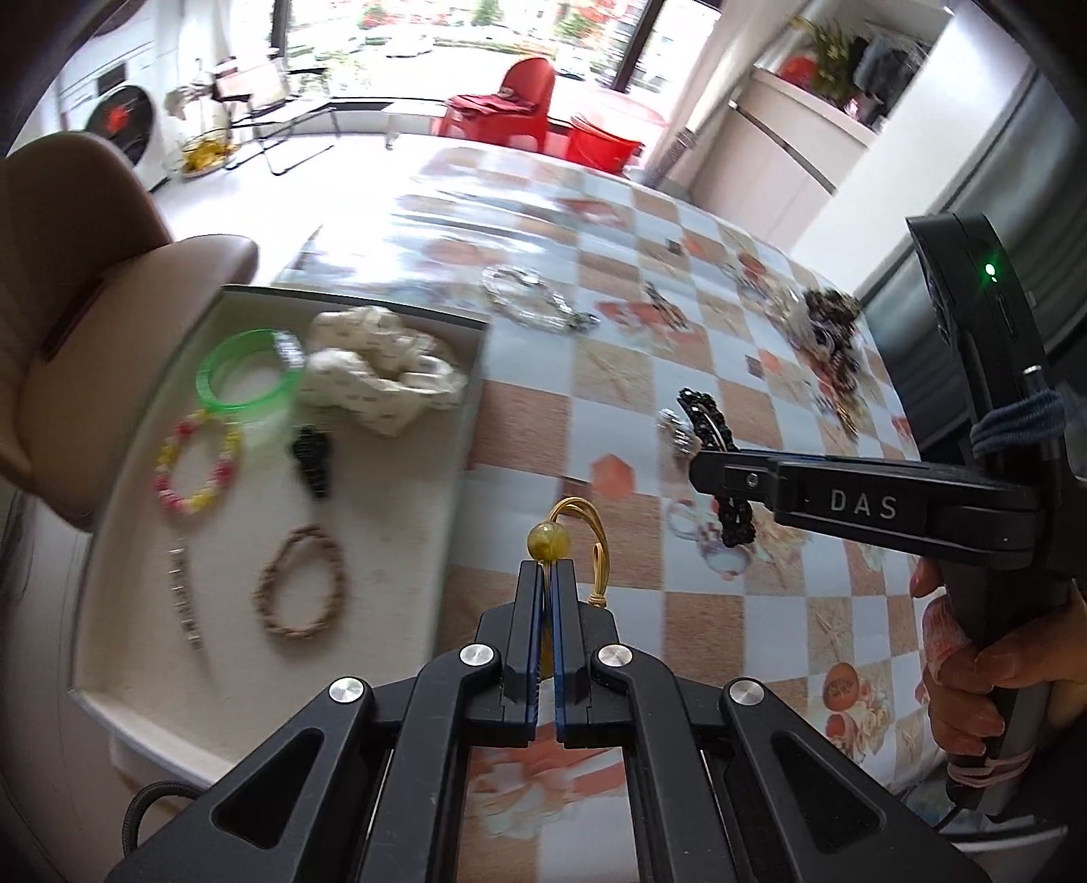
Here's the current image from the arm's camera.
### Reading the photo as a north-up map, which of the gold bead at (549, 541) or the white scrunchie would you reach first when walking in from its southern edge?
The gold bead

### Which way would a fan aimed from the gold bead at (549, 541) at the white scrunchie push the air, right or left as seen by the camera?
Left

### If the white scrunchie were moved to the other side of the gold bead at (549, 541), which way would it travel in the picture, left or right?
Right

